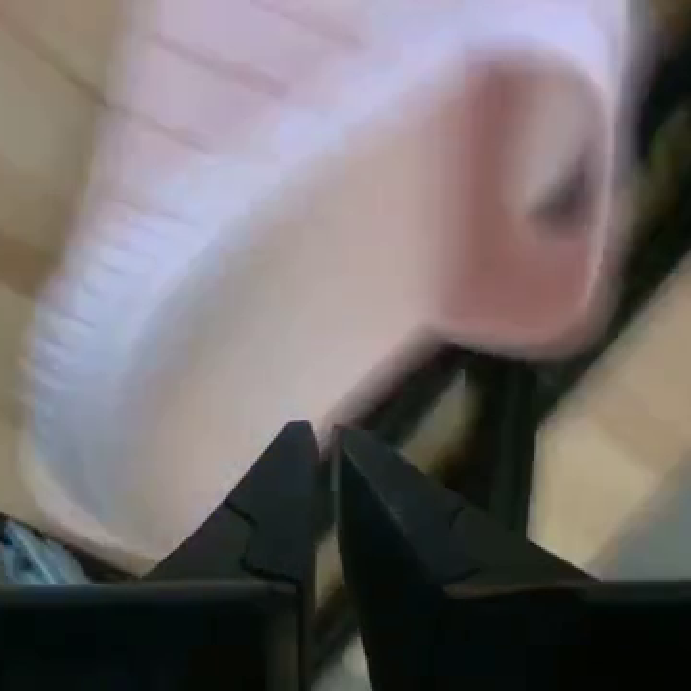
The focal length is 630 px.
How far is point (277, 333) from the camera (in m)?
0.271
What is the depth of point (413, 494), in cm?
7.8
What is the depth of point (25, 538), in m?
0.301
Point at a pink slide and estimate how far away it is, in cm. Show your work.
Position in the image: (346, 208)
Endpoints: (50, 285), (605, 285)
Span in the image = 605 - 50 = 555 px
Real span ~ 23.8 cm
Distance from the camera = focal length * real span / span in the image = 630 * 23.8 / 555 = 27.0 cm
